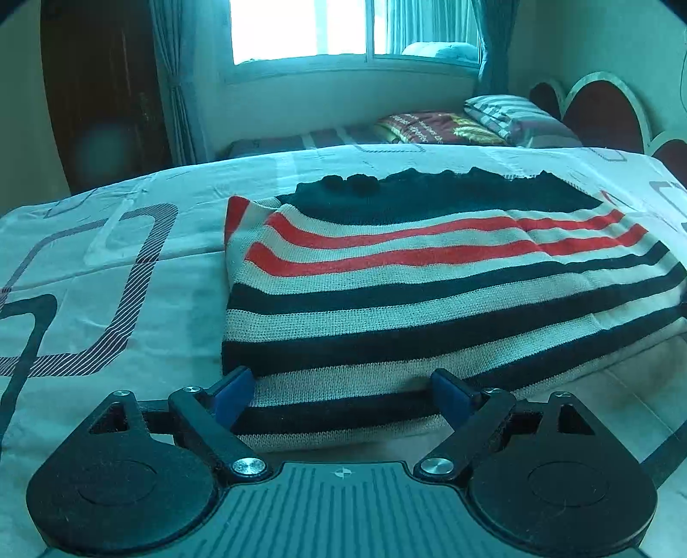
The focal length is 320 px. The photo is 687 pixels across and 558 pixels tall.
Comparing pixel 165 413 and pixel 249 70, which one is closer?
pixel 165 413

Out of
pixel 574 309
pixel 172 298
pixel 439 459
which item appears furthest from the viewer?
pixel 172 298

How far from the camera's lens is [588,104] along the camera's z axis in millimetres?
1155

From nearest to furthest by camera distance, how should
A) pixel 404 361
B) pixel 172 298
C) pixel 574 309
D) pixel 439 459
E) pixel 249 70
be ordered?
pixel 439 459
pixel 404 361
pixel 574 309
pixel 172 298
pixel 249 70

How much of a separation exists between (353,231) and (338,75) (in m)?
1.757

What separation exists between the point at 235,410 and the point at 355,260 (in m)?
0.115

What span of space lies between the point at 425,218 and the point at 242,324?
0.171m

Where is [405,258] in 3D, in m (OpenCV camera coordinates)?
(0.038, -0.024, 0.193)

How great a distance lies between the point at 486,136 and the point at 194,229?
1.380m

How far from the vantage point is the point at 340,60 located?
1.462 metres

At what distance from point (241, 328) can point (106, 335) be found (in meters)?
0.117

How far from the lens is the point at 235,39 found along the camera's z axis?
4.303ft

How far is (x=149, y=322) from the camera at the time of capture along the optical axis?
0.597ft

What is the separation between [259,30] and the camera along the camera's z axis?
1318mm

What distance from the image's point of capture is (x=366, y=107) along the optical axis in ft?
5.393

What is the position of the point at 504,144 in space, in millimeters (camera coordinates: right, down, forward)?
(728, -692, 1206)

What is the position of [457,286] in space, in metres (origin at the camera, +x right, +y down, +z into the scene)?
(0.063, -0.006, 0.171)

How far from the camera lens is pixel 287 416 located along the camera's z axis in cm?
12.5

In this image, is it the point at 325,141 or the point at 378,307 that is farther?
the point at 325,141

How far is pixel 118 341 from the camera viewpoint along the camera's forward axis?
0.169m

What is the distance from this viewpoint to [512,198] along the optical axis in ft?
0.980

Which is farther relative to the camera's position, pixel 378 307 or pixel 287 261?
pixel 287 261

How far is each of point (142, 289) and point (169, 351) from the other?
7.5 cm
